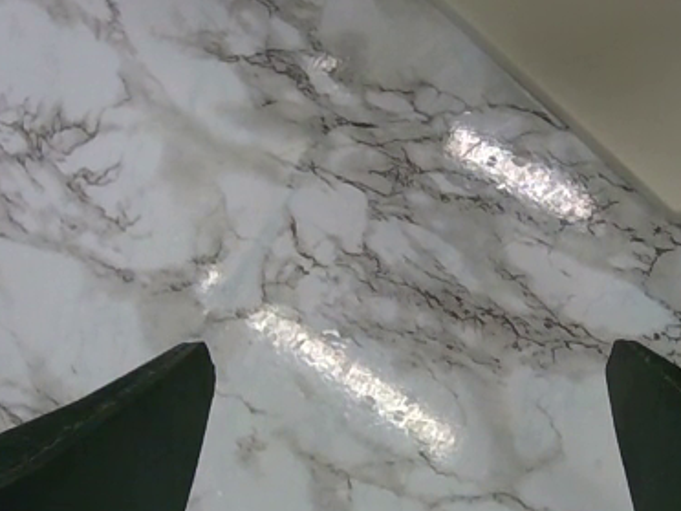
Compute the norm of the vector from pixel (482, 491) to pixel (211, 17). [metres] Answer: 0.269
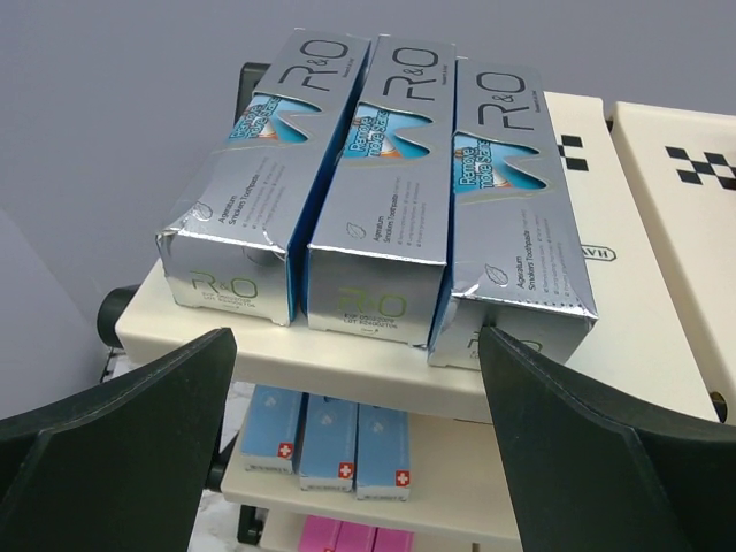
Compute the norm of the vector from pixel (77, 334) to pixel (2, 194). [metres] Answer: 0.219
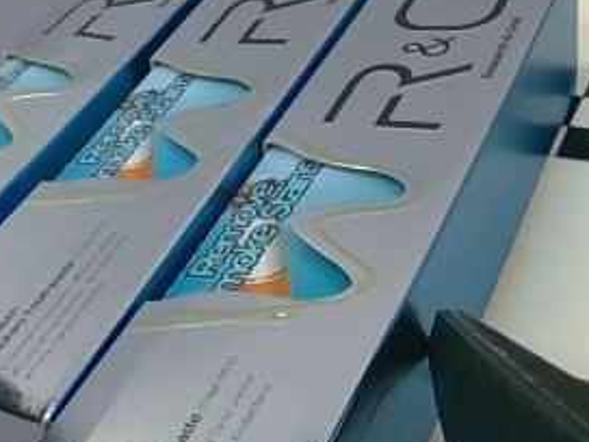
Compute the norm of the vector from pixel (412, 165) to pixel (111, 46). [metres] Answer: 0.100
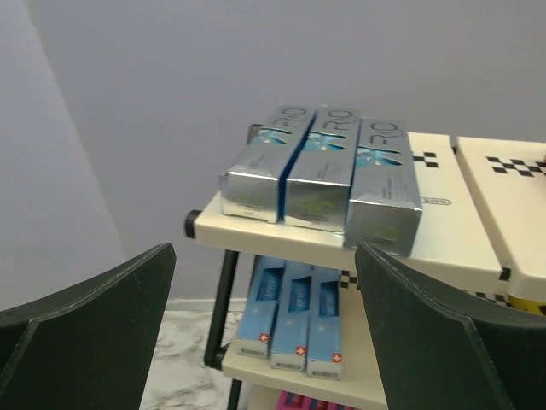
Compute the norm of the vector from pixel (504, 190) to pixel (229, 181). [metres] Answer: 0.255
